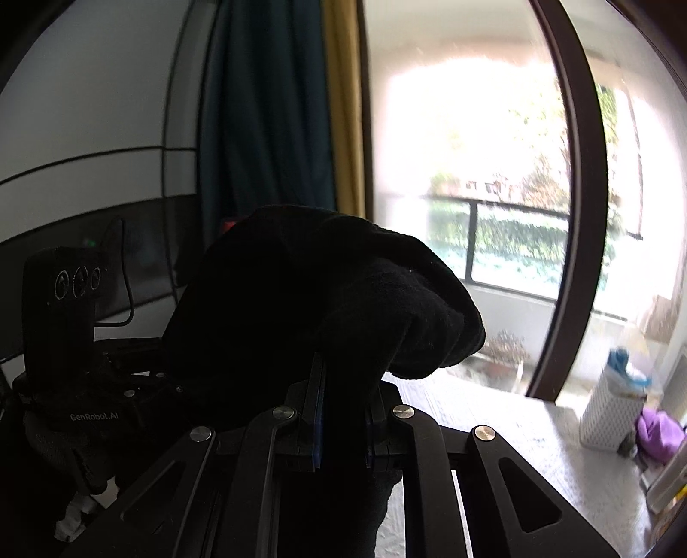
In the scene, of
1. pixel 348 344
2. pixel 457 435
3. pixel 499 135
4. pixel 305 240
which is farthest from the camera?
pixel 499 135

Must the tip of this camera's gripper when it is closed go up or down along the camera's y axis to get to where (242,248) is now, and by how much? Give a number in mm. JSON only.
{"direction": "up", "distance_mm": 66}

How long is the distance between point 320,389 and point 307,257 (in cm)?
8.5

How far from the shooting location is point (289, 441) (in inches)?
2.82

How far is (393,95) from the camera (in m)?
0.422

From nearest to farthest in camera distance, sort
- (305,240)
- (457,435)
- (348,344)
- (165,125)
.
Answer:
(457,435), (348,344), (305,240), (165,125)

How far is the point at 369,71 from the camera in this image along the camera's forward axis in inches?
15.52

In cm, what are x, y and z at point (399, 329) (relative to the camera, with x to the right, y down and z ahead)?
(2.2, 1.3, 9.8)

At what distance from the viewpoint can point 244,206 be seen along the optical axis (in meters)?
0.640

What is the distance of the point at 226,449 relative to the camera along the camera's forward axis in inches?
2.57

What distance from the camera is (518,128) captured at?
335mm

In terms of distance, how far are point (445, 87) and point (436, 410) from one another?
0.605 m

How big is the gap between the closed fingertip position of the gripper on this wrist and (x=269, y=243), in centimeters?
8.8

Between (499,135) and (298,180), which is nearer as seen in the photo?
(499,135)

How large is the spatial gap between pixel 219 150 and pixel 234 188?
4.46 inches

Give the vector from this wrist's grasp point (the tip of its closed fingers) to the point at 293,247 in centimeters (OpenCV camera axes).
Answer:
(-3.0, -6.5, 2.8)

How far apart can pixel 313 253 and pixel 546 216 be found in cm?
47.2

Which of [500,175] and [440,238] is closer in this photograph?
[500,175]

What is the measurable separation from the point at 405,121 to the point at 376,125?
6.0cm

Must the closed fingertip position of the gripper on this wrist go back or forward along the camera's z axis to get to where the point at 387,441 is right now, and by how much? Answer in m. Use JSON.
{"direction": "back", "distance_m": 0.057}

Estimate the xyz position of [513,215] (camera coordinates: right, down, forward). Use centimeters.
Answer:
(32.7, -15.1, 40.8)

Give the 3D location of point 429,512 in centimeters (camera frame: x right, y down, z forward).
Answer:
(1.9, 4.7, 4.0)

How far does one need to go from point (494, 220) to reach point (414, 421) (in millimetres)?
486

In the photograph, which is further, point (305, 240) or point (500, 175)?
point (500, 175)

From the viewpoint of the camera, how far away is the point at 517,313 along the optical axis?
466 mm

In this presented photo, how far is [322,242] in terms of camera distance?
160 millimetres

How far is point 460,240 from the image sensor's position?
1.587ft
